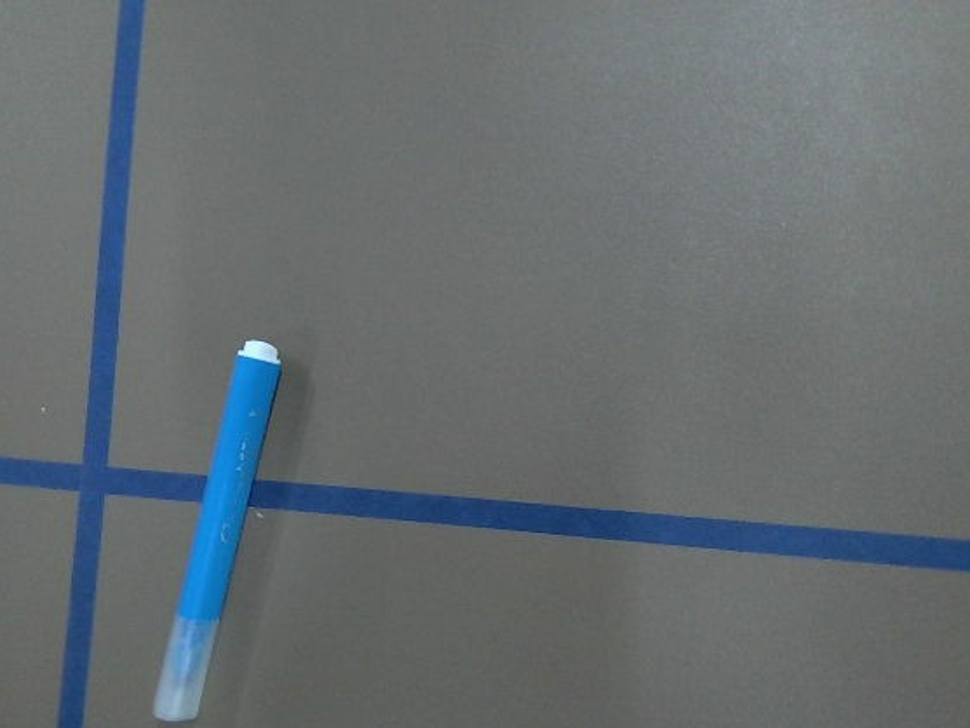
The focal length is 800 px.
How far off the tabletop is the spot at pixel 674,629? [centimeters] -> About 0.0 cm.
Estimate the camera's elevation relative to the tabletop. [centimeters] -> About 27.6 cm.
